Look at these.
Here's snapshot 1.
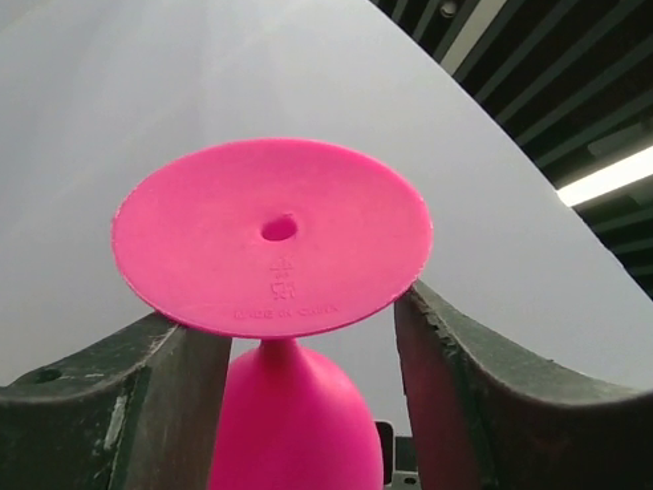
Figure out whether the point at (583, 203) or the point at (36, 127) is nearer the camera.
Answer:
The point at (36, 127).
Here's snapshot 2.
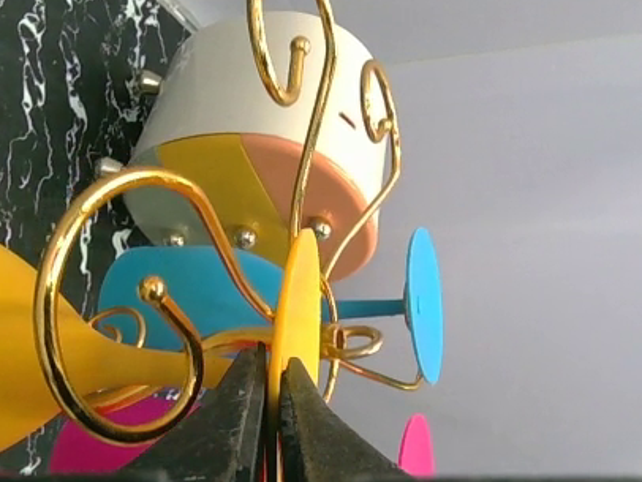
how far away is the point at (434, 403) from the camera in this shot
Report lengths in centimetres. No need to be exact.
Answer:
75 cm.
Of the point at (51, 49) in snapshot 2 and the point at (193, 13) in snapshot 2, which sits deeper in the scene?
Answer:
The point at (193, 13) in snapshot 2.
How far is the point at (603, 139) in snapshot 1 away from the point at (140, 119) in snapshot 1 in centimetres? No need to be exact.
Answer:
258 cm.
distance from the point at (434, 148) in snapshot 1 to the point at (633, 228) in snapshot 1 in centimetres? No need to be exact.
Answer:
277 cm.
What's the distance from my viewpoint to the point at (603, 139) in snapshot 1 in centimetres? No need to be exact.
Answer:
261 cm.
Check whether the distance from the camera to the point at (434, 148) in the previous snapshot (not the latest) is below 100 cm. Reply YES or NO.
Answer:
YES.
